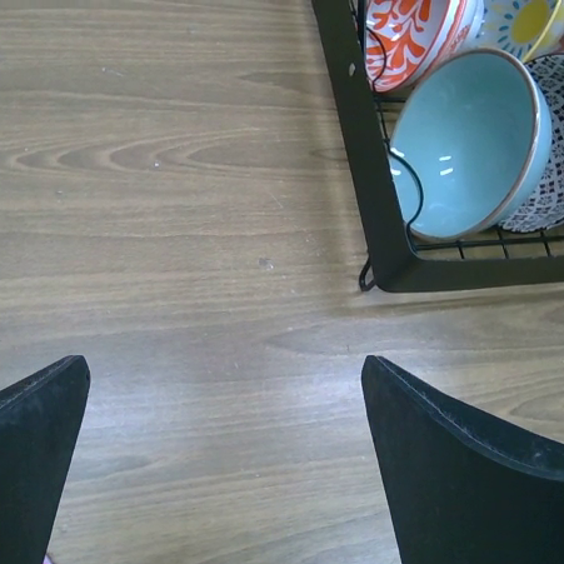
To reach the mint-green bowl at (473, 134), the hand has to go right.
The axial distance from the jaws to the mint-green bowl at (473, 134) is 22 centimeters.
